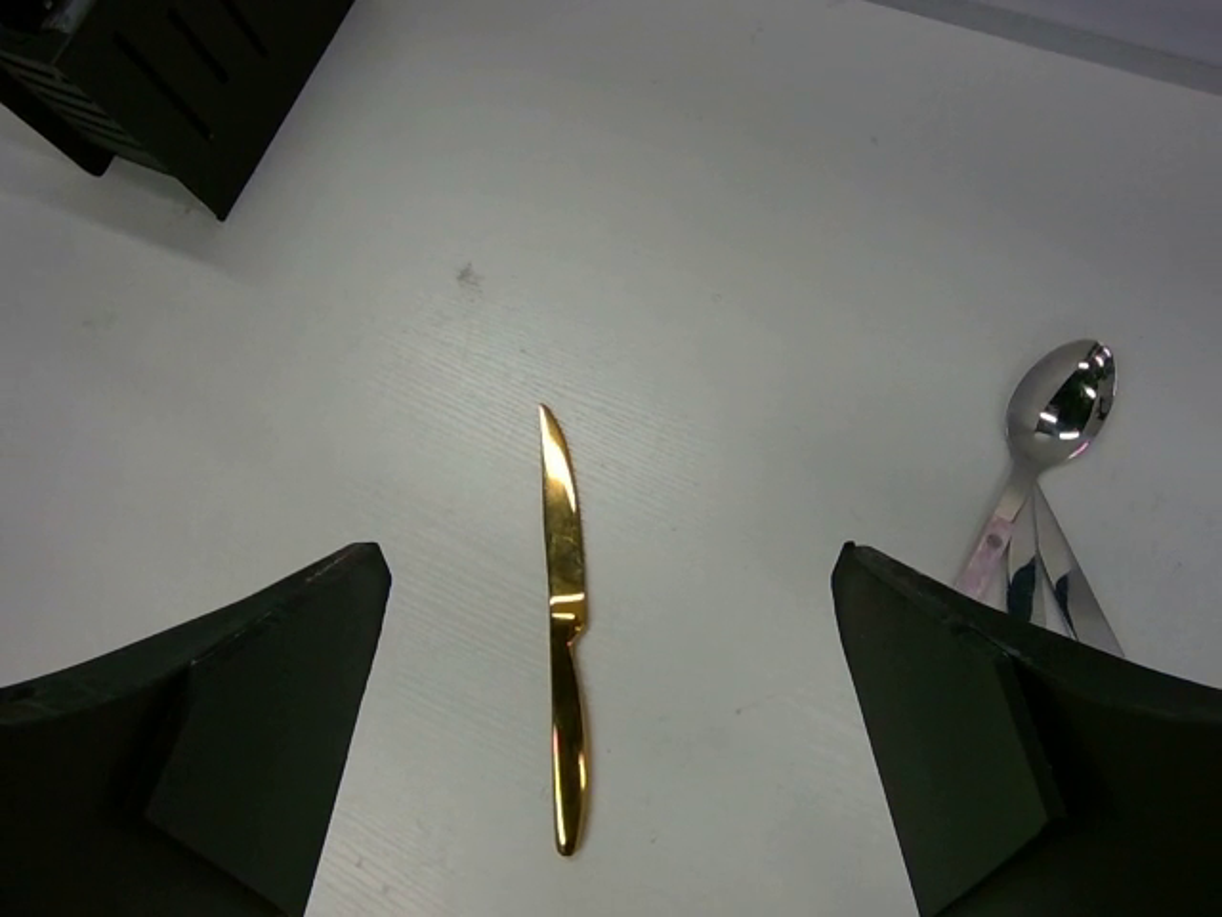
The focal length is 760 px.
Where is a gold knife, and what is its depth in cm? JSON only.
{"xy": [564, 633], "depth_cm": 36.6}
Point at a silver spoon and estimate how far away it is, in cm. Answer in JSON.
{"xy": [1060, 409], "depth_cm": 34.7}
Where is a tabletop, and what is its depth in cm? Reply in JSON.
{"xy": [802, 230], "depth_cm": 41.2}
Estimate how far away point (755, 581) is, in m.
0.36
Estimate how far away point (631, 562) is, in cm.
37.4
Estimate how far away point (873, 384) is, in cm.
38.4
